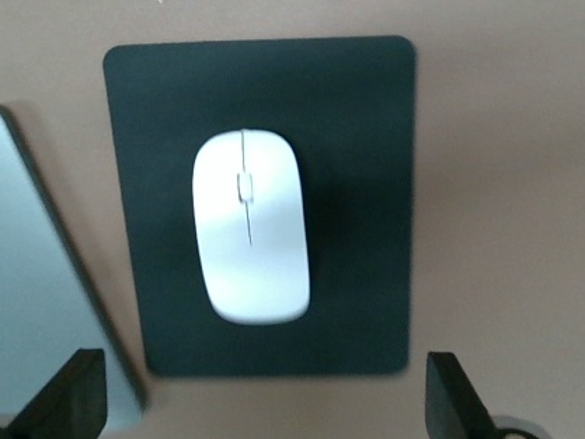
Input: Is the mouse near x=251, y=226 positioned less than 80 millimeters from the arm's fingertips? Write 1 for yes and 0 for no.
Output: 0
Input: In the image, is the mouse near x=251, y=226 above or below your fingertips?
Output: above
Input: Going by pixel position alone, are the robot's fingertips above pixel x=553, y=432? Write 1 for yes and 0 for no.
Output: 1
